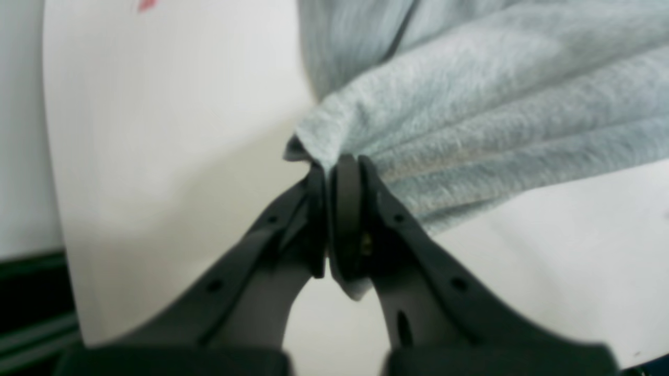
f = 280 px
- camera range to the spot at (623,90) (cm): 16.3
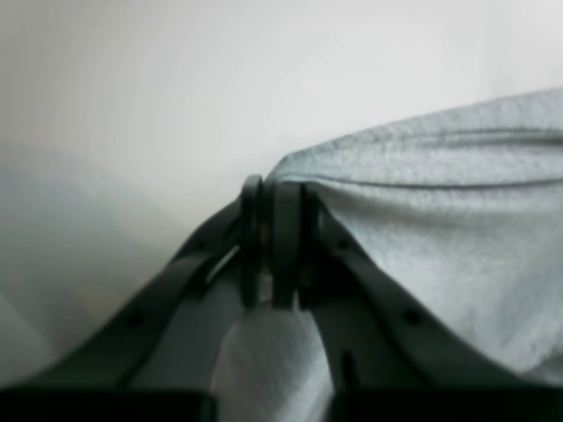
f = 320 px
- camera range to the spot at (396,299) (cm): 6.8
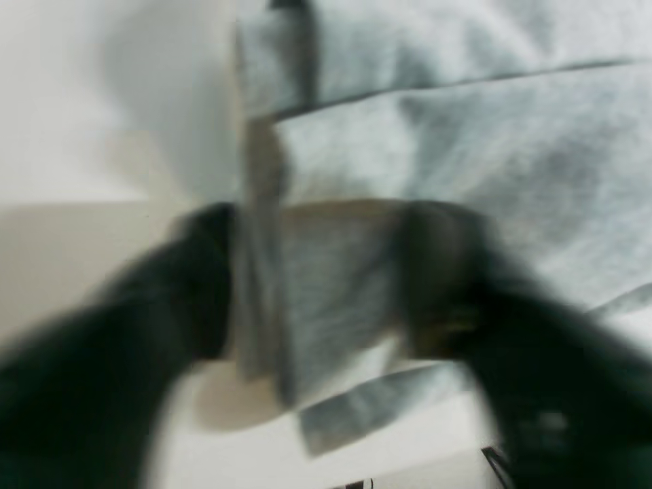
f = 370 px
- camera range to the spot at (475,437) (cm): 16.0
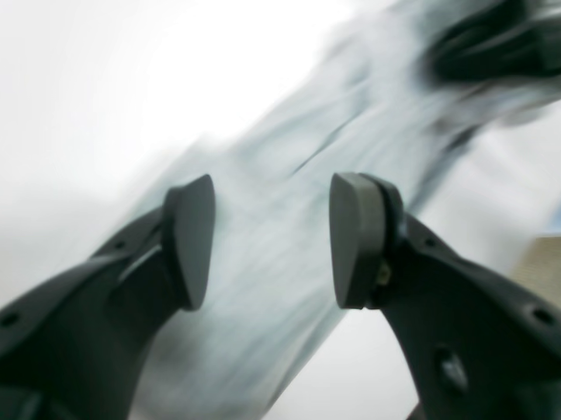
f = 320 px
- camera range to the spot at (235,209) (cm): 23.6
